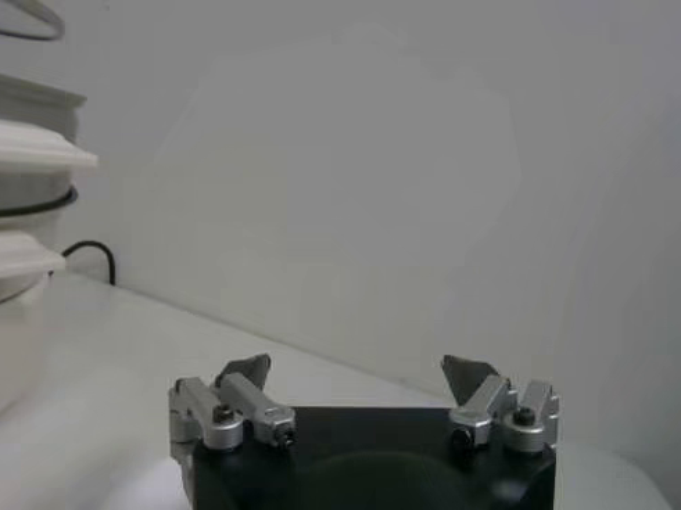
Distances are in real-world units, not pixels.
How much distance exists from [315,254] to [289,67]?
0.205 meters

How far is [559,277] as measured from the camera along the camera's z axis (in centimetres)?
45.7

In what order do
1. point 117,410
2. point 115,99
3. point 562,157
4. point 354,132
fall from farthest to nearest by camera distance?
point 115,99, point 354,132, point 562,157, point 117,410

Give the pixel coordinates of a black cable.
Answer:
(111,261)

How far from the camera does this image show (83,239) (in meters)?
0.585

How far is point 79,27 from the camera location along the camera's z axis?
54.0 centimetres

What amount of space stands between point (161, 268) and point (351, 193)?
0.260m

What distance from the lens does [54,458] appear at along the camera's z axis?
288 mm

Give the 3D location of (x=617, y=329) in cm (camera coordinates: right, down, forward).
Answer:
(27.7, 7.4, 45.2)

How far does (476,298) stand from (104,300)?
0.428 m

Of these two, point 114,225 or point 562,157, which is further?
point 114,225

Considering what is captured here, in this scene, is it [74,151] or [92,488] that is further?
[92,488]

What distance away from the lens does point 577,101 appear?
16.88 inches

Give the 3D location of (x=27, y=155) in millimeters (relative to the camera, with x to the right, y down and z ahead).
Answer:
(-145, -46, 208)

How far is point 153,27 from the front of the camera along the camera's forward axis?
518 millimetres

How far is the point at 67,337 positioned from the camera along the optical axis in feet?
1.416

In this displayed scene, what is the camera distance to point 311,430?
0.152 metres

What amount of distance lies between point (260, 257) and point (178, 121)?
18.5cm
